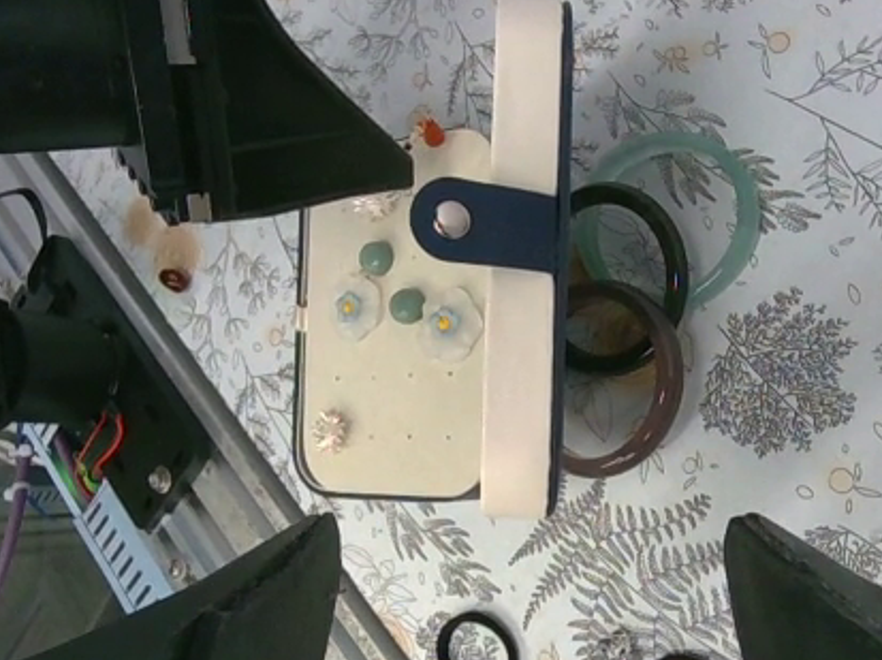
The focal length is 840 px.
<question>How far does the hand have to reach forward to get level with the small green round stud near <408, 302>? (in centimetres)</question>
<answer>The gripper's remaining advance to be level with the small green round stud near <408, 302> is 18 cm.</answer>
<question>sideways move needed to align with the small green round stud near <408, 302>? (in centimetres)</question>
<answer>I need to move sideways to line up with the small green round stud near <408, 302>, and the move is 5 cm to the left.</answer>
